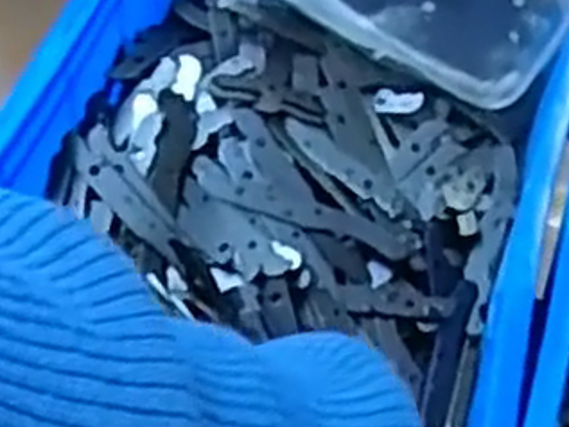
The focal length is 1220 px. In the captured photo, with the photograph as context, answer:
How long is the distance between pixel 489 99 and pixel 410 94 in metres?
0.057

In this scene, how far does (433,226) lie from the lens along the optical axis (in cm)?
71.3

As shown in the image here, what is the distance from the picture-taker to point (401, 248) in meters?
0.698

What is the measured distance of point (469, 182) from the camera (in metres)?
0.742

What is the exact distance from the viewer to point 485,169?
29.56 inches

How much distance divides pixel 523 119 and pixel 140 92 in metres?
0.244

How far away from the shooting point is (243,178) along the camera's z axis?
0.713 meters

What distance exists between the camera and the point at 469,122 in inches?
30.96

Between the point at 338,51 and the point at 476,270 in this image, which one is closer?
the point at 476,270

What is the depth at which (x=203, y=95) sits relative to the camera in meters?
0.735

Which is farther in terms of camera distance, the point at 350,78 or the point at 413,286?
the point at 350,78

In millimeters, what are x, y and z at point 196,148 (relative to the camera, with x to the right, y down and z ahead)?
(-51, -38, 714)

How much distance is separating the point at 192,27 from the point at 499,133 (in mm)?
210

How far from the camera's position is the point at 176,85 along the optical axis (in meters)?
0.739

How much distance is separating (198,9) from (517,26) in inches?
8.13

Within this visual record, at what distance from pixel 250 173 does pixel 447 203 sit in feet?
0.391

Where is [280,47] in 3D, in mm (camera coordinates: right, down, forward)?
(-2, -107, 785)

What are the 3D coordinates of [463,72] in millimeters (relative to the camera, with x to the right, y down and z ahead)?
(116, -91, 787)

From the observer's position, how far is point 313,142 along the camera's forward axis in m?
0.730

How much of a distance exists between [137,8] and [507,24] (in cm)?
23.2

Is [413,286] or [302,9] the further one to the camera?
[302,9]
